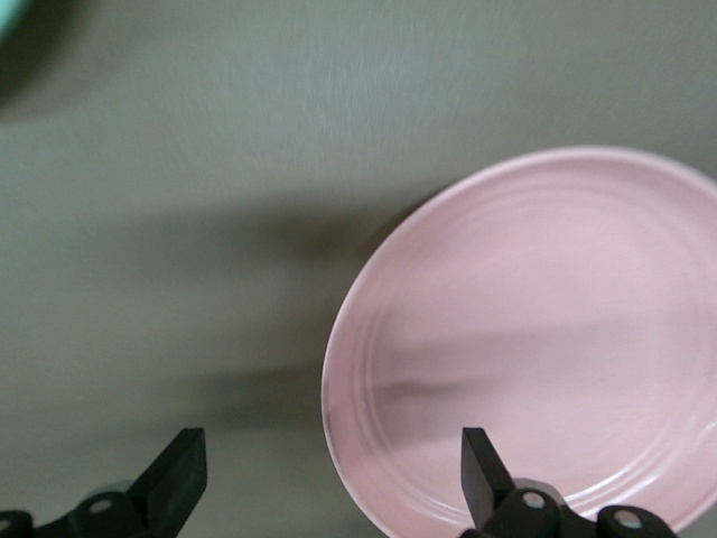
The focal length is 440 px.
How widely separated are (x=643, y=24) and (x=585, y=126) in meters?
0.042

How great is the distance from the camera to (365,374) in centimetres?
18.6

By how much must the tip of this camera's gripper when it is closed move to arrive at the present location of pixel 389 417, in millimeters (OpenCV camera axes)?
(23, 2, 31)

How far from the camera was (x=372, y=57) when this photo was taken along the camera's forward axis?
0.167m

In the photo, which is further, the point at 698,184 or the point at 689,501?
the point at 689,501

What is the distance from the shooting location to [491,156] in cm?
17.8

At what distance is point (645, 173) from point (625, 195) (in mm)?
11

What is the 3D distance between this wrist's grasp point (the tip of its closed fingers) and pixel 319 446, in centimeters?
4.9

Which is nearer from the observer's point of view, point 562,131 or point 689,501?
point 562,131

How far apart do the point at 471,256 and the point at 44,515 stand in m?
0.236

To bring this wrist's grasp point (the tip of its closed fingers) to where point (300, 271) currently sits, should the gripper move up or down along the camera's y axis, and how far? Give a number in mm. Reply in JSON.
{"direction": "up", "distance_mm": 63}

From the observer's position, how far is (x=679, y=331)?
19.5cm

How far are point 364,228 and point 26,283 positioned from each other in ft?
0.474

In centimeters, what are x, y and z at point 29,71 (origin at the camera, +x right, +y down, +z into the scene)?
(-12.5, -7.6, 16.2)

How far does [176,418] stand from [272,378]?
49mm

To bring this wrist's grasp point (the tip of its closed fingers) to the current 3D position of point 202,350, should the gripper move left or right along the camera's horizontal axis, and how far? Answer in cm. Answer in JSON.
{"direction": "left", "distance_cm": 6.0}

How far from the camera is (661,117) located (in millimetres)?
178

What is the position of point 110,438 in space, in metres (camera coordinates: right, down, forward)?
(-0.117, 0.077, 0.200)

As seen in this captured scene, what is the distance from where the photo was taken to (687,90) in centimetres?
17.6

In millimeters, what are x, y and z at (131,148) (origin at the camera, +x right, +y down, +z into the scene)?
(-91, -50, 170)

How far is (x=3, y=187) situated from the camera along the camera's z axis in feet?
0.563

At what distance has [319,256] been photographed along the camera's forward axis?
0.185m

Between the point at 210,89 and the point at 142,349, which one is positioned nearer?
the point at 210,89

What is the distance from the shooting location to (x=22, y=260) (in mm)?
179

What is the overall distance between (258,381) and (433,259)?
9.6cm
